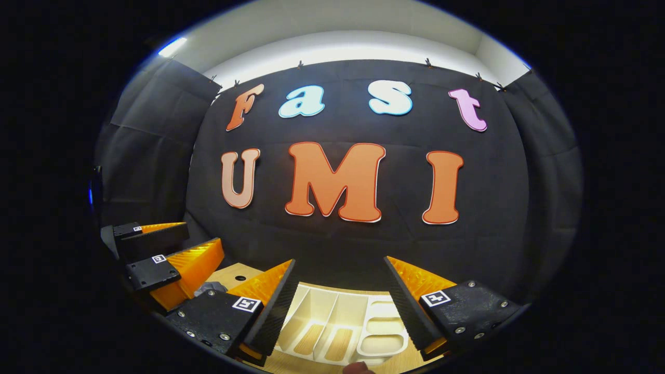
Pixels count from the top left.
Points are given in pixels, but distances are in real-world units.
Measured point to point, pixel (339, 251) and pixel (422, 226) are 31.7 centimeters apart.
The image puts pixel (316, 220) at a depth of 59.1 centimeters.
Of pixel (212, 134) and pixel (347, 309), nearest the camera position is pixel (347, 309).
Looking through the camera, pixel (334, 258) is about 58.5 centimeters away.
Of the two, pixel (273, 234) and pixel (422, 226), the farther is pixel (273, 234).
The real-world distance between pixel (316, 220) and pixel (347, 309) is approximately 36.3 centimeters.
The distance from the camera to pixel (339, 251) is 57.8 centimeters.
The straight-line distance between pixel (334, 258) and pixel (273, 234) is 27.5 centimeters.
